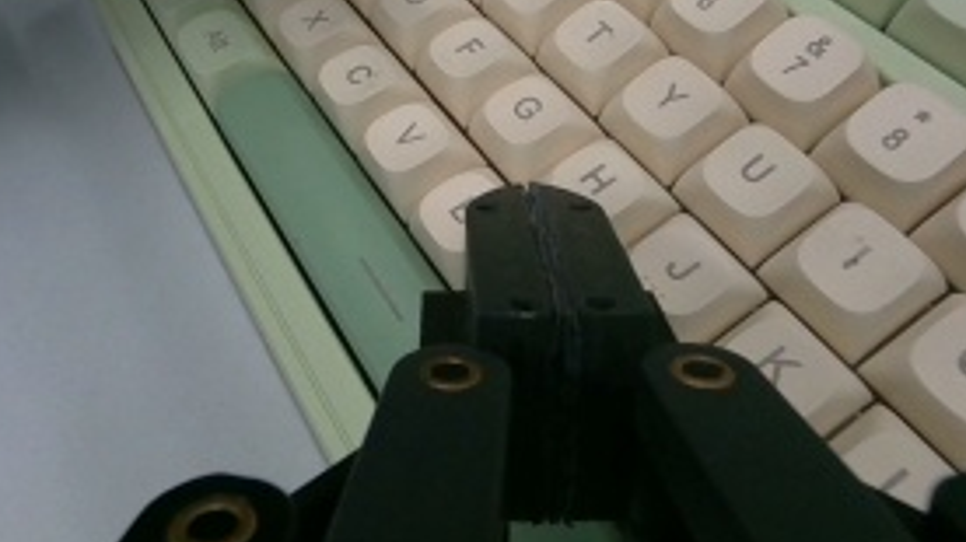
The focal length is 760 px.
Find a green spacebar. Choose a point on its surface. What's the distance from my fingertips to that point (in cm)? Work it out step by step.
Where the fingertips would meet: at (520, 243), depth ≈ 11.2 cm
Green spacebar: at (362, 260), depth ≈ 12.3 cm
Ahead = object depth - fingertip depth = 12.3 - 11.2 = 1.1 cm
Right of the fingertips ≈ -2.5 cm
Down from the fingertips ≈ 0.3 cm
Straight-line distance = √(ahead² + right² + down²) = √(1.1² + (-2.5)² + 0.3²) = 2.7 cm
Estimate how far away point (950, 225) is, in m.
0.103
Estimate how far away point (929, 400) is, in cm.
9.5
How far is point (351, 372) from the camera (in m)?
0.118
